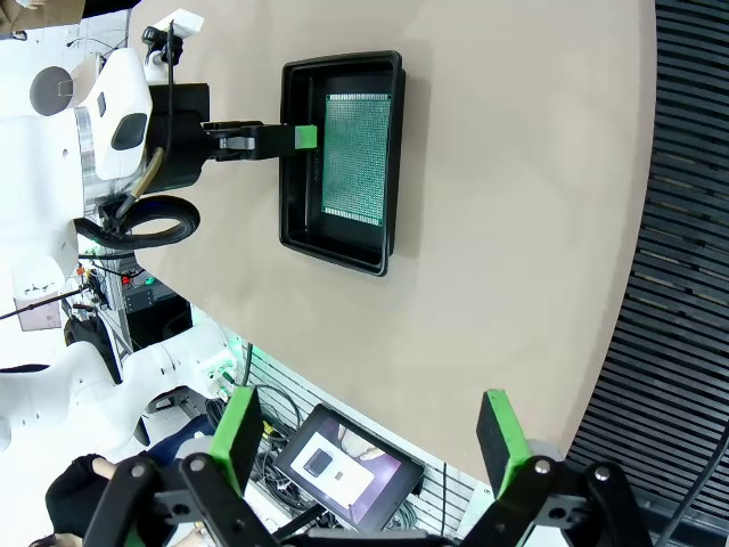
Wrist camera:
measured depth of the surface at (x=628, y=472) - 244 mm.
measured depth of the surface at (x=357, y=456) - 661 mm.
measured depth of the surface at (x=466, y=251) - 323 mm.
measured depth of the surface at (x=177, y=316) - 2744 mm.
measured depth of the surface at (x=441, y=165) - 316 mm.
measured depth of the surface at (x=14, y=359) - 2149 mm.
